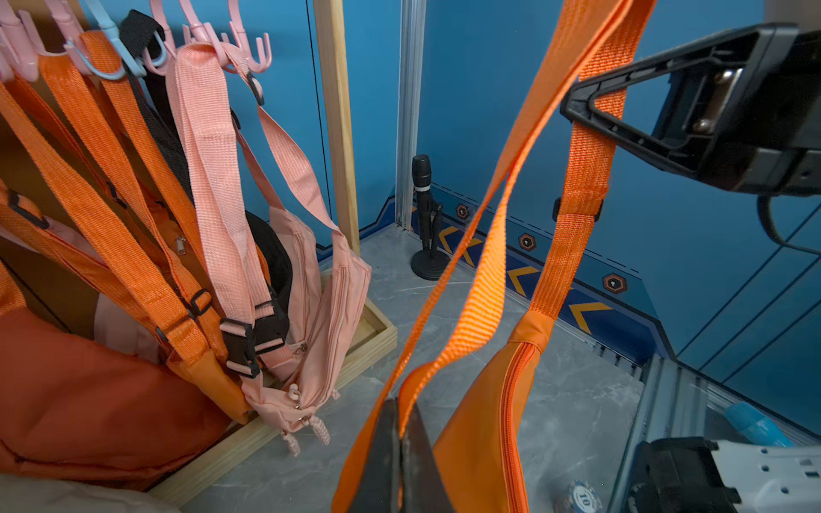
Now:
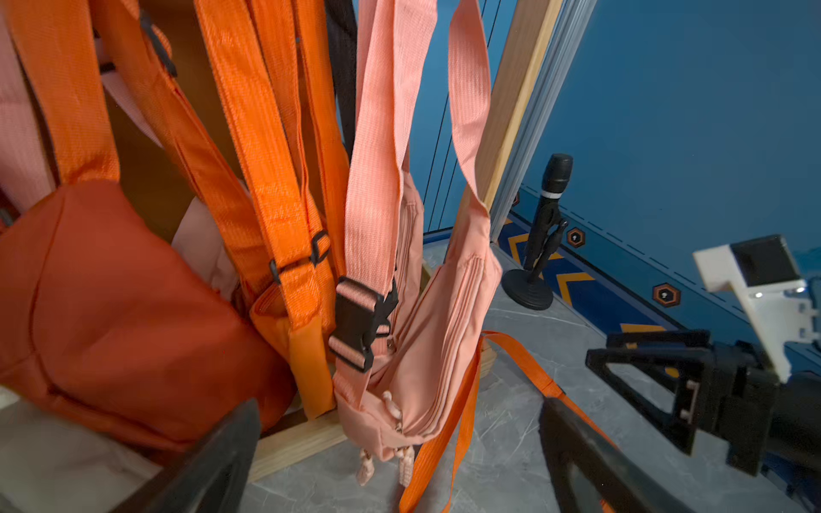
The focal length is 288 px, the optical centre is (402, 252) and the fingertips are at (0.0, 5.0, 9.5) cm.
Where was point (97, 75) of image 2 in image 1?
out of view
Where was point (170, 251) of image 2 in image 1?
[82, 340]
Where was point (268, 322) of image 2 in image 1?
[176, 365]
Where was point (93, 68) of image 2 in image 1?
out of view
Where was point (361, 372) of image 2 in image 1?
[253, 378]
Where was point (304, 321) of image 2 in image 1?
[196, 358]
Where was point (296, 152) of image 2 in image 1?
[160, 246]
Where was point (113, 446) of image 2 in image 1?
[78, 485]
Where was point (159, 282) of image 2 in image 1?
[79, 365]
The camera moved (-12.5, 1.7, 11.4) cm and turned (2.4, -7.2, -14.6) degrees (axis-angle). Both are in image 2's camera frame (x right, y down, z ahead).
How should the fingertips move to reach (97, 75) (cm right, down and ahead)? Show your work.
Match in image 1: out of view, so can't triangulate
Estimated depth ≈ 16.8 cm
Right of the camera ≈ -17.9 cm
Down from the camera ≈ -9.7 cm
Offset = (right, down, depth) − fingertips = (-17.9, -9.7, 16.8) − (0.0, 5.0, 9.5) = (-17.9, -14.7, 7.3) cm
Is that point where the fingertips would close? no
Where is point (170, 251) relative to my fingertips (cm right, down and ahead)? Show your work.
Match in image 1: (82, 340)
Lens distortion: small
Without the rotation = (82, 340) rotated by (-2.4, 7.2, 14.6) degrees = (140, 271)
Parallax in x = 140 − 170 = -30 px
Pixels from centre = 140 − 402 = -262 px
Depth = (focal length × move right − pixels from centre × move ahead) / parallax = (288 × (-12.5) − (-262) × 11.4) / (-30) = (-3600 − (-2986.8)) / (-30) = -613.2 / (-30) = 20.4 cm
Right of the camera = (x − centre x) × depth / focal length = (170 − 402) × 20.4 / 288 = -16.4 cm
Down from the camera = (y − centre y) × depth / focal length = (251 − 252) × 20.4 / 288 = -0.1 cm
Offset = (right, down, depth) − fingertips = (-16.4, -0.1, 20.4) − (0.0, 5.0, 9.5) = (-16.4, -5.1, 10.9) cm
Is that point where the fingertips would close? no
